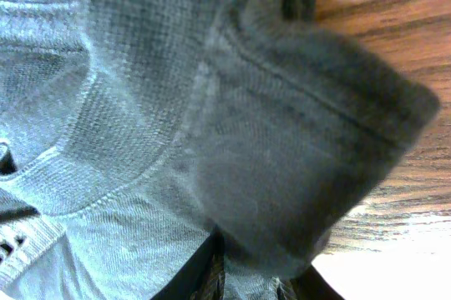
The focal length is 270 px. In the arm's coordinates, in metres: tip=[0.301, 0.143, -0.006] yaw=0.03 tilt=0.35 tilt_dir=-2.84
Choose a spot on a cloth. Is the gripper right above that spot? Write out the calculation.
Cloth: pixel (190, 116)
Going straight down, the gripper lands at: (247, 248)
Offset right in the picture ≈ -0.018 m
Offset up in the picture ≈ 0.048 m
Picture right, in the arm's axes = (cos(yaw), sin(yaw)) = (cos(0.03), sin(0.03)) = (1.000, 0.030)
Picture up, in the arm's axes = (-sin(yaw), cos(yaw)) = (-0.030, 1.000)
Move = offset right × picture right + offset up × picture up = -0.018 × (1.000, 0.030) + 0.048 × (-0.030, 1.000) = (-0.019, 0.047) m
Goal = tip + move = (0.301, 0.143) + (-0.019, 0.047) = (0.282, 0.190) m
Distance to move = √((-0.019)² + 0.047²) = 0.051 m
Lined up (within 0.02 m)? 0.051 ≥ 0.02, so no
